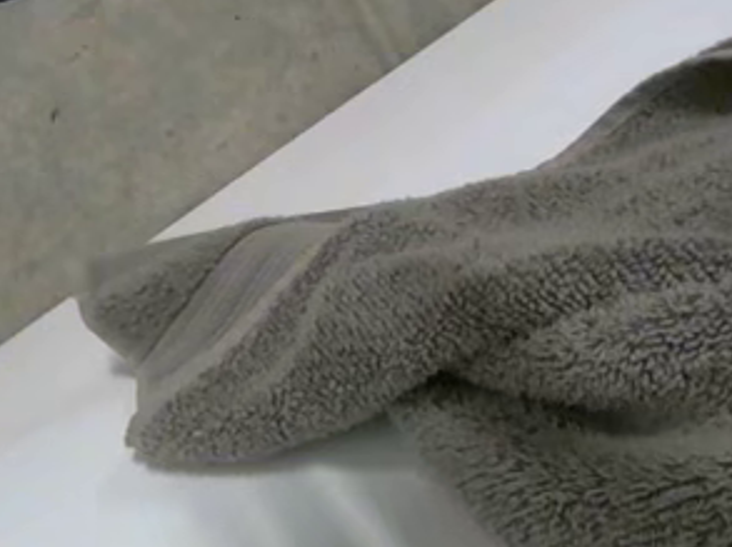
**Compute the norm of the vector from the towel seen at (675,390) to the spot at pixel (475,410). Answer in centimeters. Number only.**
7.0

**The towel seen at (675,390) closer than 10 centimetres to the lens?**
no

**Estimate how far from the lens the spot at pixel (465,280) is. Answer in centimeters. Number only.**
25.0

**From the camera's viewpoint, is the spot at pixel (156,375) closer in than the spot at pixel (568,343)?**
no

